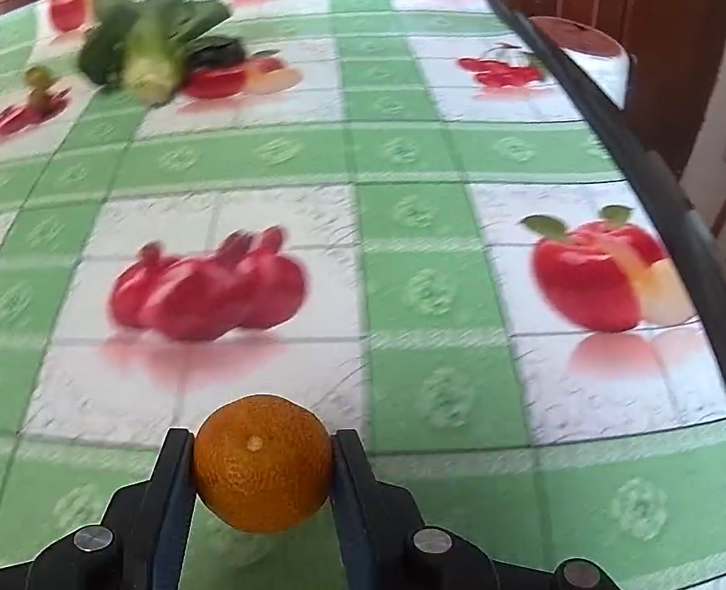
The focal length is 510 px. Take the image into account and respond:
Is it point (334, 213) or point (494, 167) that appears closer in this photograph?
point (334, 213)

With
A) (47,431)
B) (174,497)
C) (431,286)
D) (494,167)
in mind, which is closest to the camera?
(174,497)

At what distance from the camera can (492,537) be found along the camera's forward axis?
144mm

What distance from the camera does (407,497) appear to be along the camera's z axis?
0.307ft

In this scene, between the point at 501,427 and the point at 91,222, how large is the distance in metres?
0.218

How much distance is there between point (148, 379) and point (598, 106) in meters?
0.318

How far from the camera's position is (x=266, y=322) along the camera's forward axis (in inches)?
7.72

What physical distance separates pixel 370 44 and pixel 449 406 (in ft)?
1.011

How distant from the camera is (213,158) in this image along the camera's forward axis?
26.9 cm

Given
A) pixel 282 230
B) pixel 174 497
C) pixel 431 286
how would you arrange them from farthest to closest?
pixel 282 230 > pixel 431 286 > pixel 174 497

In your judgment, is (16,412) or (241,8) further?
(241,8)

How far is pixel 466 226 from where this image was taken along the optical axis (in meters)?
0.232

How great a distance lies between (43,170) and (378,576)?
31.3 cm

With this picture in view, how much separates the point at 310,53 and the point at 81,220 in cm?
22.2

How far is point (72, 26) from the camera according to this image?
428 mm

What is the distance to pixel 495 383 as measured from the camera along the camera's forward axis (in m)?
0.180

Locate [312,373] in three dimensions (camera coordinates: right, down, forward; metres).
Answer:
(-0.018, 0.028, 0.182)

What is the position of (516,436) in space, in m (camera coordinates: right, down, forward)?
(0.055, 0.048, 0.166)

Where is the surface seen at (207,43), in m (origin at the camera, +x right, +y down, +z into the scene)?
(-0.105, -0.186, 0.325)

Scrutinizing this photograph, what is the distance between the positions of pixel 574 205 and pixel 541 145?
0.052 meters

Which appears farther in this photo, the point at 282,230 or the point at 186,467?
the point at 282,230

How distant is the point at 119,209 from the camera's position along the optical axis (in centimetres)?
24.2

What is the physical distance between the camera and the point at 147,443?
16.1 centimetres
